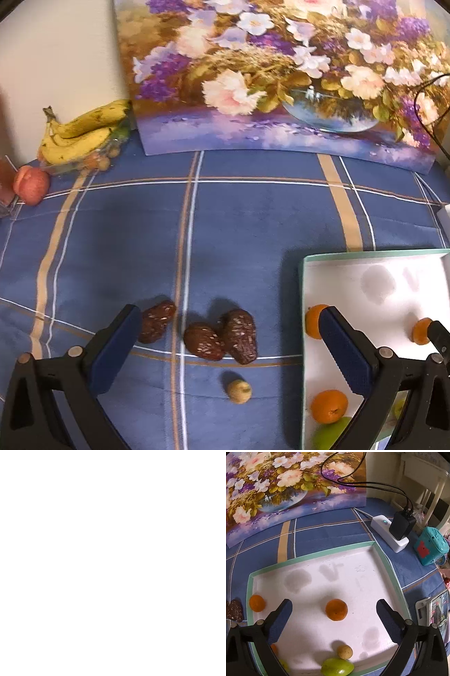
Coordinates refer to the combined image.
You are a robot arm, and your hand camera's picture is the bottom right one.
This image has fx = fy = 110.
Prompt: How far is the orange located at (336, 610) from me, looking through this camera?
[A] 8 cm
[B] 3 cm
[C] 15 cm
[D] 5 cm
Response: [C] 15 cm

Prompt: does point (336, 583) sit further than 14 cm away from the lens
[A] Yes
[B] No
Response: [A] Yes

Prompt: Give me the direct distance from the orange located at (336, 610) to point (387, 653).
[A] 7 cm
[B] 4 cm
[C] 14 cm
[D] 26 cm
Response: [C] 14 cm

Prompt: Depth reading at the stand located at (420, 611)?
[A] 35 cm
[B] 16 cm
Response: [B] 16 cm

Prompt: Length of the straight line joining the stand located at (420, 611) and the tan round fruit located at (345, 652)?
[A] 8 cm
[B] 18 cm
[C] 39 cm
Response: [B] 18 cm

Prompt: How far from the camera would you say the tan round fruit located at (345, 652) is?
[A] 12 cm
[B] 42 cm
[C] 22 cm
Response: [A] 12 cm

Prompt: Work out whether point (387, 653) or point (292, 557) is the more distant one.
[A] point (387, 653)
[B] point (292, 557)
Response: [B] point (292, 557)

